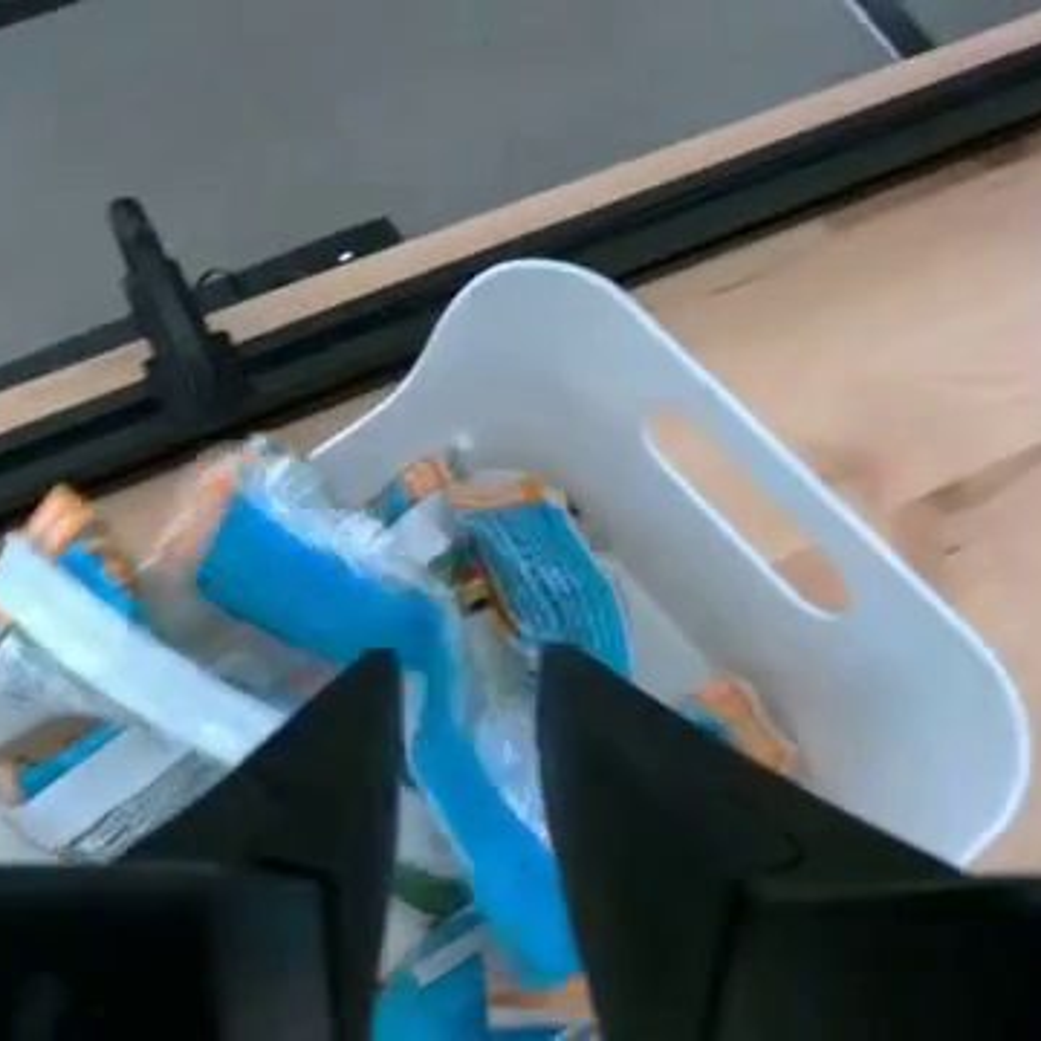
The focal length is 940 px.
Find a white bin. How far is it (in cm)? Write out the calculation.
Location: (816, 620)
Edges: (420, 357), (1027, 729)
Apparent span = sqrt((1027 - 420)**2 + (729 - 357)**2) = 712 px
Real span ~ 13.4 cm
Depth = focal length * real span / apparent span = 940 * 13.4 / 712 = 17.7 cm
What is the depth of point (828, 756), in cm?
21.3
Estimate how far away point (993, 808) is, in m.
0.157
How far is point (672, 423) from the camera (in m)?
0.270
